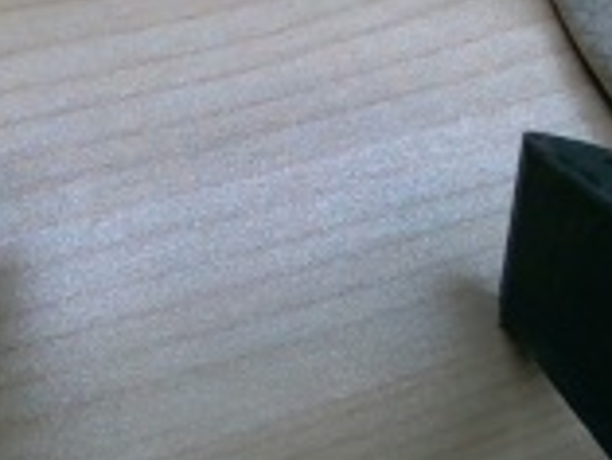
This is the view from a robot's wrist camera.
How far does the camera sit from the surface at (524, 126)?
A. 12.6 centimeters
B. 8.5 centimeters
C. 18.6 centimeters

A. 12.6 centimeters

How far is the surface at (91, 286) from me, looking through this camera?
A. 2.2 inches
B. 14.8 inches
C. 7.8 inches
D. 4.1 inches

D. 4.1 inches

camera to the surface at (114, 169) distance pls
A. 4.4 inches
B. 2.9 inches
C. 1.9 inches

A. 4.4 inches

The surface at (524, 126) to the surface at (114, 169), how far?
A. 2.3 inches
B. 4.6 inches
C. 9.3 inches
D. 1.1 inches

A. 2.3 inches

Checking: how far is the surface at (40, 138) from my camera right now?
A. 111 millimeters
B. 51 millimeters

A. 111 millimeters

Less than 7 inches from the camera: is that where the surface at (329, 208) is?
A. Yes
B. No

A. Yes

